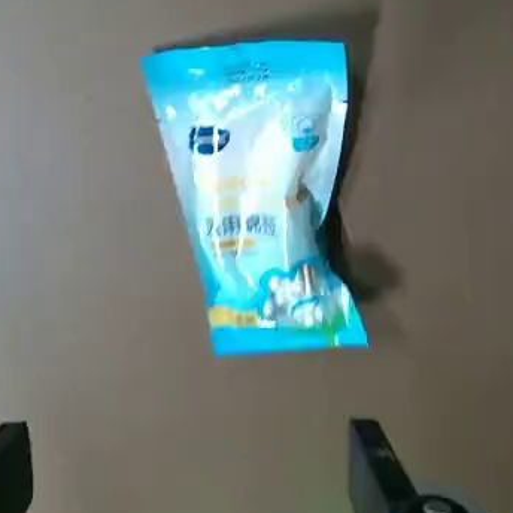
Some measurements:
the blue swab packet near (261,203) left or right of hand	right
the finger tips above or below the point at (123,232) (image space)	below
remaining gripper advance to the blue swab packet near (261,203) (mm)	139
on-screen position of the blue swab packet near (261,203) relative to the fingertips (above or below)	above
